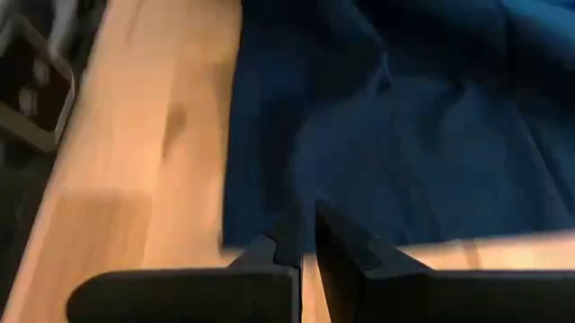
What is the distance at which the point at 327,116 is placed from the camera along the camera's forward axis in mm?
190

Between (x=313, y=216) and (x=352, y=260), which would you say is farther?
(x=313, y=216)

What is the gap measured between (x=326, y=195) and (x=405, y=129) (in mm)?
76

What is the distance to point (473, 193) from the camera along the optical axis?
0.609 ft

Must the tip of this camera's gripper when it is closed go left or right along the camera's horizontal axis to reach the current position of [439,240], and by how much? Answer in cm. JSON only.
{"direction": "right", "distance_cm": 8.0}

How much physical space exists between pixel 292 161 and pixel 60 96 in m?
0.130

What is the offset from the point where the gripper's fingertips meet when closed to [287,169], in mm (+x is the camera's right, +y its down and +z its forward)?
(-11, -15, 64)

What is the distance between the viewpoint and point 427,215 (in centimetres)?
17.6

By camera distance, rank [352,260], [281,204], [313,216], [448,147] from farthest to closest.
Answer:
[448,147], [281,204], [313,216], [352,260]

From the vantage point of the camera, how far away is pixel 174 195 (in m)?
0.162

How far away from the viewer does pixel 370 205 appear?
6.93 inches

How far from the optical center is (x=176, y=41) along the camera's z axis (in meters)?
0.202

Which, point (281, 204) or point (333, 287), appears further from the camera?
point (281, 204)

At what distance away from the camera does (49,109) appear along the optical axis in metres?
0.146

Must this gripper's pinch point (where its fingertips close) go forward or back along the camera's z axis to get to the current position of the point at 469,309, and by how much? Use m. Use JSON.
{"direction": "back", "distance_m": 0.074}

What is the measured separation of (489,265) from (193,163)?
0.182 m

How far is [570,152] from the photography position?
0.667 feet

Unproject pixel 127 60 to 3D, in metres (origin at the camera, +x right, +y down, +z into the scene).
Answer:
(-0.106, -0.068, 0.191)

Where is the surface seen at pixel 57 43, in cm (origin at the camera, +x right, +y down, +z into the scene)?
(-13.7, -7.1, 17.2)

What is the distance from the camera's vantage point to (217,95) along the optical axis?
189 mm

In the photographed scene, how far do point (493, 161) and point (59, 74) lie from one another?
0.269m

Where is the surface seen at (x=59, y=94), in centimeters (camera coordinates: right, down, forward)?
(-12.1, -3.6, 15.3)

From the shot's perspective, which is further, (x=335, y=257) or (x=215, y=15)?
(x=215, y=15)

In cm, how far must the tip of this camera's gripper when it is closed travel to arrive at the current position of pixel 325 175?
7.1

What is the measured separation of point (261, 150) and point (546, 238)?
18.5cm

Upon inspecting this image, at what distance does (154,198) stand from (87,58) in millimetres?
108

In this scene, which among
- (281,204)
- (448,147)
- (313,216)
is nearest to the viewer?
(313,216)
